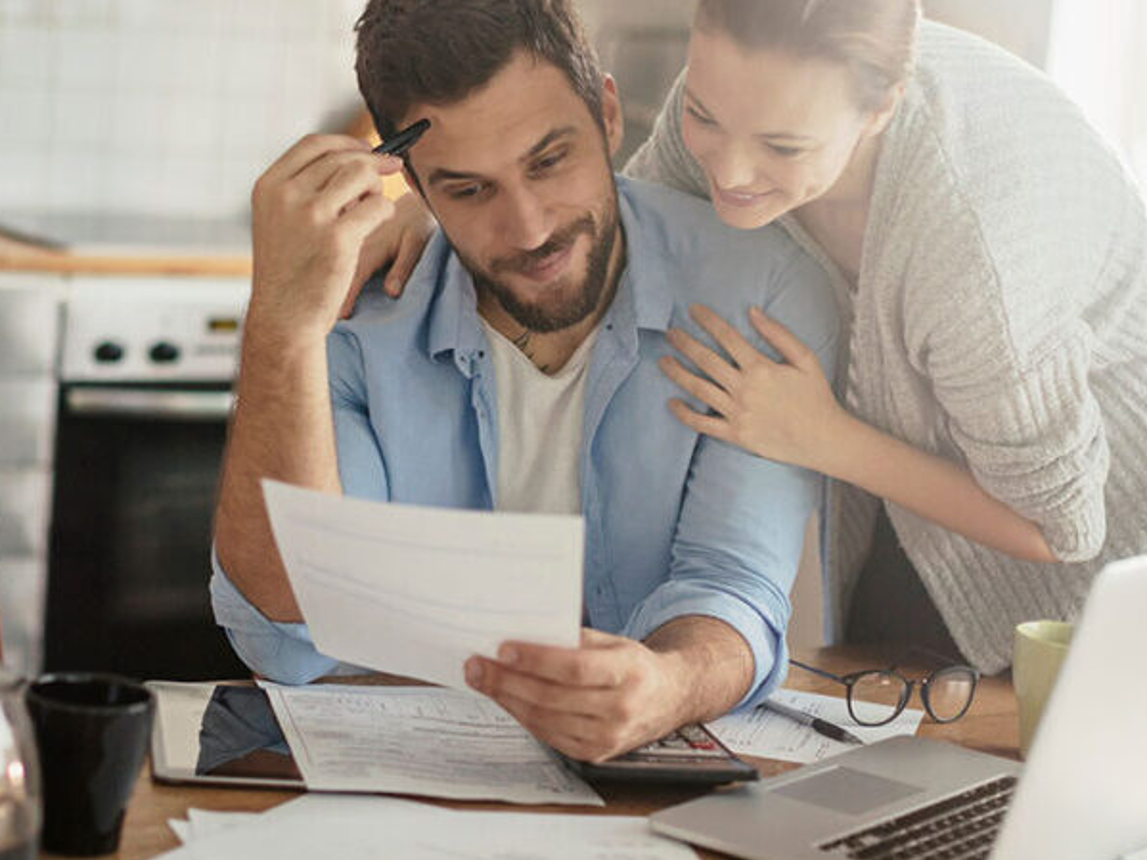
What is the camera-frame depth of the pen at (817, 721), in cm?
140.8
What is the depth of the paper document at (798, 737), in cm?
140.0
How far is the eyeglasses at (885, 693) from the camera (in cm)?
147.1
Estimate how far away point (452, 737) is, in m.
1.275
